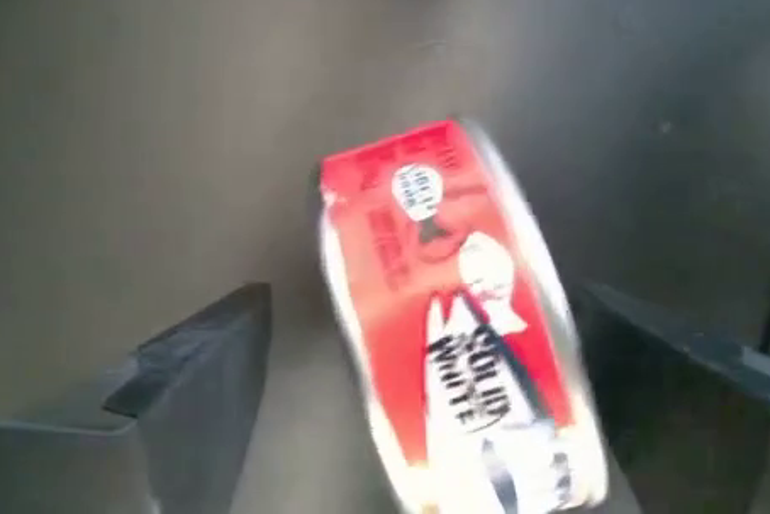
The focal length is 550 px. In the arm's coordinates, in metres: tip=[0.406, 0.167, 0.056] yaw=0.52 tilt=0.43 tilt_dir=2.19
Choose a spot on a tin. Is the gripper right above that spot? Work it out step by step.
Tin: at (450, 311)
Going straight down, the gripper lands at: (426, 302)
Error right in the picture ≈ 0.002 m
Error up in the picture ≈ 0.002 m
Picture right, in the arm's axes = (cos(yaw), sin(yaw)) = (cos(0.52), sin(0.52)) = (0.868, 0.497)
Picture up, in the arm's axes = (-sin(yaw), cos(yaw)) = (-0.497, 0.868)
Move = error right × picture right + error up × picture up = 0.002 × (0.868, 0.497) + 0.002 × (-0.497, 0.868) = (0.001, 0.003) m
Target = tip + move = (0.406, 0.167) + (0.001, 0.003) = (0.407, 0.170) m
Distance to move = √(0.001² + 0.003²) = 0.003 m
Lined up (within 0.02 m)? 0.003 < 0.02, so yes
